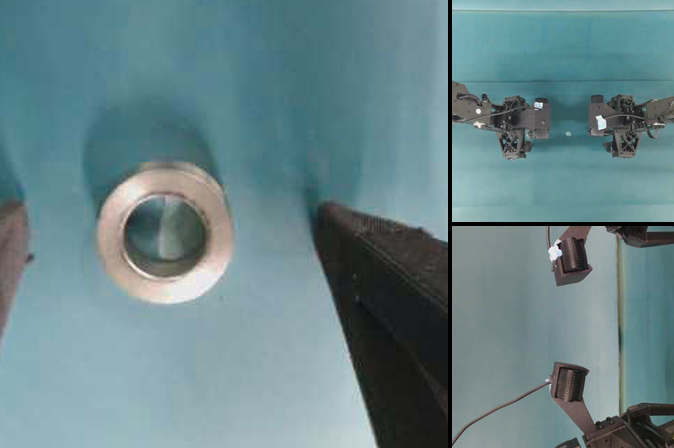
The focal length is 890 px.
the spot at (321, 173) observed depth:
15.1 cm
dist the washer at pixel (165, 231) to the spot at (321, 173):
2.8 cm
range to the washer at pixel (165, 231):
15.2 cm
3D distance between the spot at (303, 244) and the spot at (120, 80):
4.2 cm
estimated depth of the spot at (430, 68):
14.8 cm
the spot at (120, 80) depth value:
14.6 cm
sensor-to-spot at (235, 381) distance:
15.8 cm
